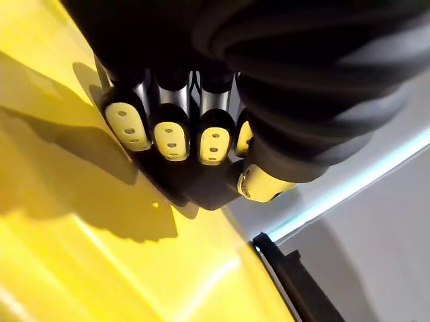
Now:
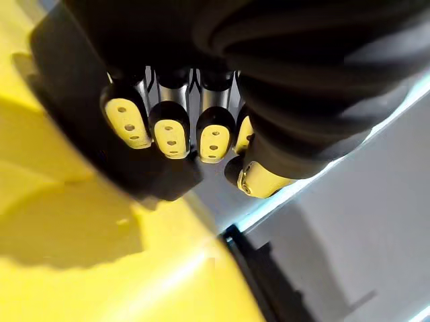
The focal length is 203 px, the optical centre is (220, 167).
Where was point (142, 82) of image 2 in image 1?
on the gripper
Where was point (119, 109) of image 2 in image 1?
on the gripper
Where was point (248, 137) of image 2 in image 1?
on the gripper
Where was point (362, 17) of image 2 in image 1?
on the gripper
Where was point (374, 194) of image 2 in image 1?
[367, 248]
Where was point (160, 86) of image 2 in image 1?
on the gripper
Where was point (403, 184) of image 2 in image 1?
[397, 242]
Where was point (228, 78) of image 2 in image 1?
on the gripper
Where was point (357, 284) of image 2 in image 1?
out of view
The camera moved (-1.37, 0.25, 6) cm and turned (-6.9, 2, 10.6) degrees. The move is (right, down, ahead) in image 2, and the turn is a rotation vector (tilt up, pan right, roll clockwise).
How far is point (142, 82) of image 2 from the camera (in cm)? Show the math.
Same point in image 1: it moves with the camera, so can't triangulate
Estimated depth ≈ 9.5 cm
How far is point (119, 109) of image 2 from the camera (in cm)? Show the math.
Same point in image 1: it moves with the camera, so can't triangulate
Estimated depth ≈ 9.4 cm
